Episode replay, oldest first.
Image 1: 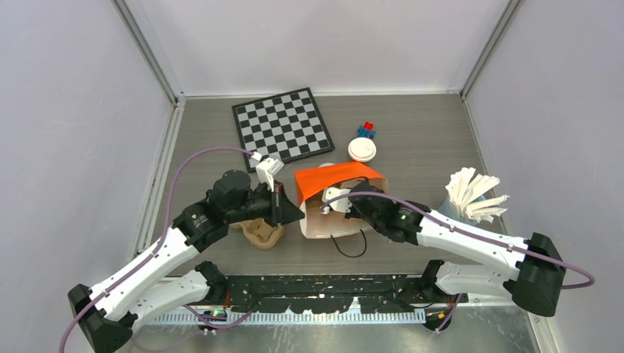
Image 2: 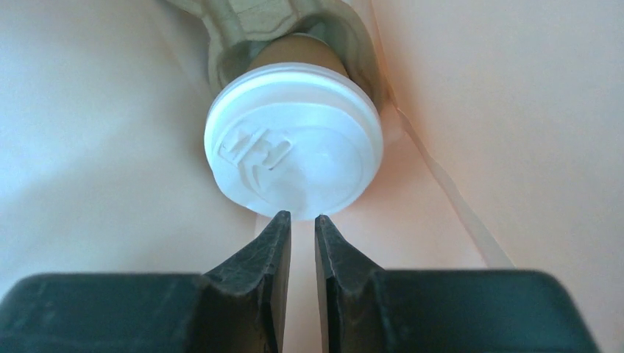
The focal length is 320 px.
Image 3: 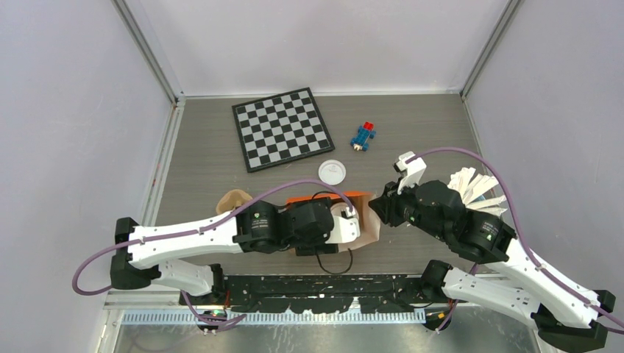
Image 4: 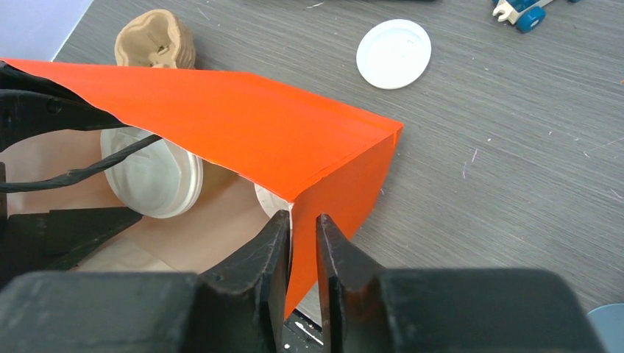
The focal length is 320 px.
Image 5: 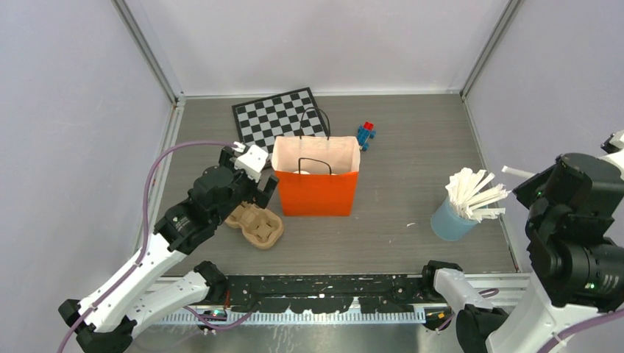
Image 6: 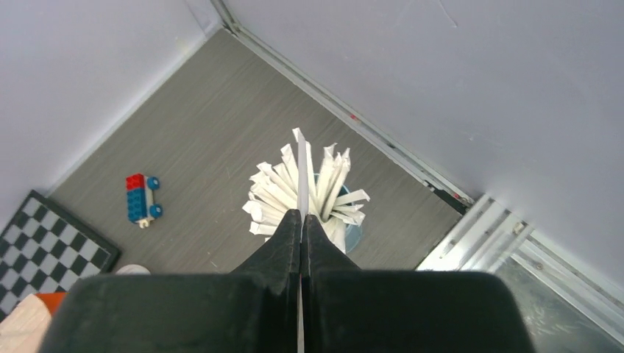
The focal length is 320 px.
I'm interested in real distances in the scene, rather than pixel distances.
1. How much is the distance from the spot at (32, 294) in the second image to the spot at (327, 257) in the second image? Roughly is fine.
About 0.07 m.
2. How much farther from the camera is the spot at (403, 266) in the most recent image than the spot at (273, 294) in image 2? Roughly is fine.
0.46 m.
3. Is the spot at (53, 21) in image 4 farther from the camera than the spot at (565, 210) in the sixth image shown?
Yes.
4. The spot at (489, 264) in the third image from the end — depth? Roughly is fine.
About 0.34 m.
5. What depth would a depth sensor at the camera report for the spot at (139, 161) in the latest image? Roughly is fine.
About 0.73 m.
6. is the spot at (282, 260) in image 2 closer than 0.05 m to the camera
No.
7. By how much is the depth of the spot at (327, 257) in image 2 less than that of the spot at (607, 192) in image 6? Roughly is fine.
0.24 m.
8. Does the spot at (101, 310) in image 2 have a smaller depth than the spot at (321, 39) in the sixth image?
Yes.
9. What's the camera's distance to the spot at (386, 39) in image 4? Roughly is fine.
About 0.41 m.
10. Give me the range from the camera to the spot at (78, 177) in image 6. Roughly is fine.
About 0.75 m.
